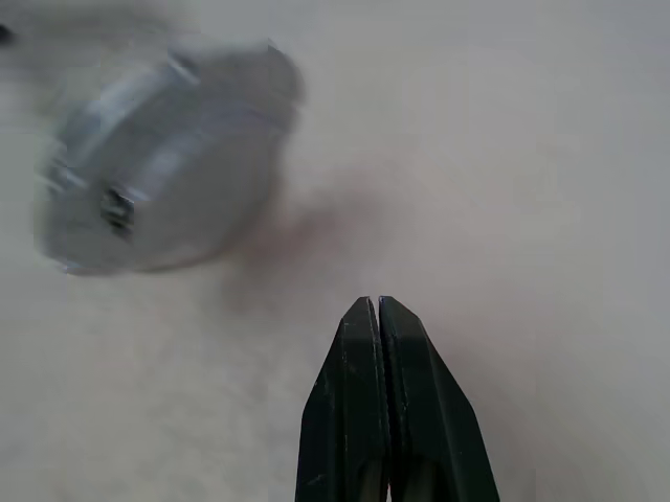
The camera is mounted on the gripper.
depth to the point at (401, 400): 67 mm.
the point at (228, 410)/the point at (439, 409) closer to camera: The point at (439, 409).
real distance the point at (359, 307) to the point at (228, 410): 95 mm.
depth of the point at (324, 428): 64 mm.
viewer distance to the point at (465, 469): 58 mm.
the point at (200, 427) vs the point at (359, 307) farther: The point at (200, 427).
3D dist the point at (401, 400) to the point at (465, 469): 13 mm.
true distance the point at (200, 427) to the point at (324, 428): 109 mm.
